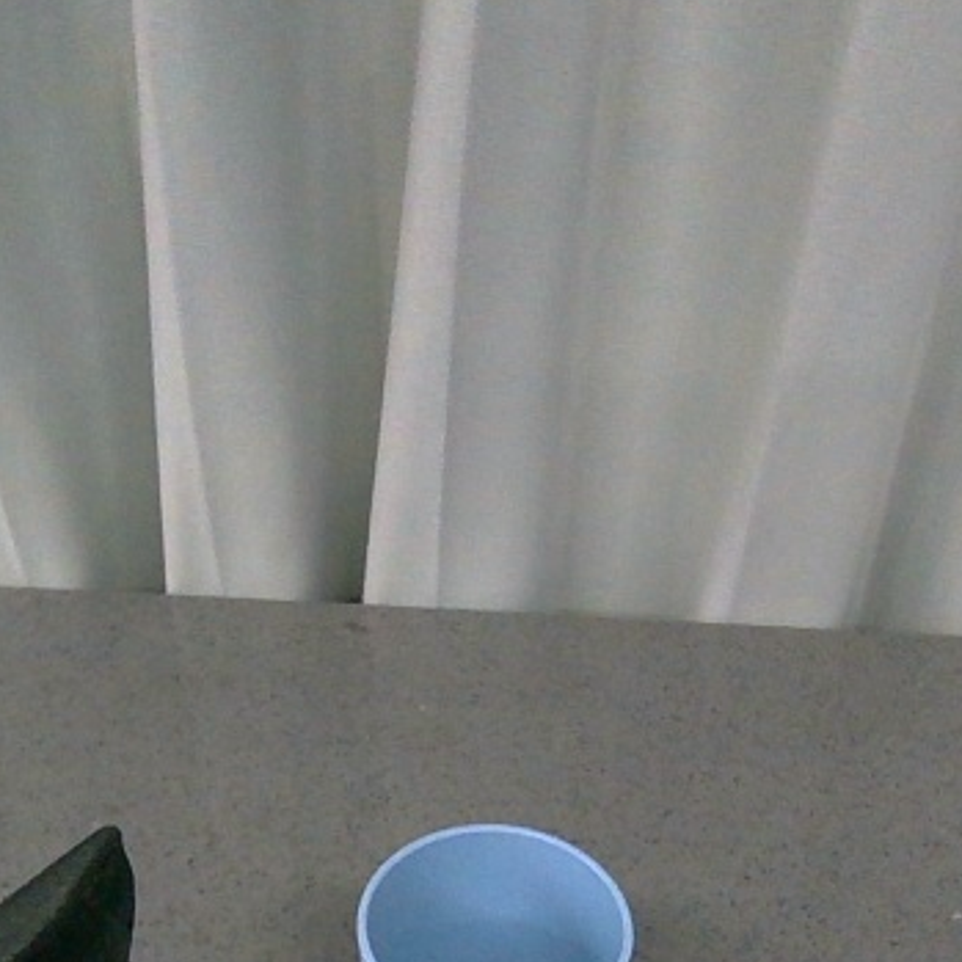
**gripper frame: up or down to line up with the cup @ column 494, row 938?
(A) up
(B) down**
B

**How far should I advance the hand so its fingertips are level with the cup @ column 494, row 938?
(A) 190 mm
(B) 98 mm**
A

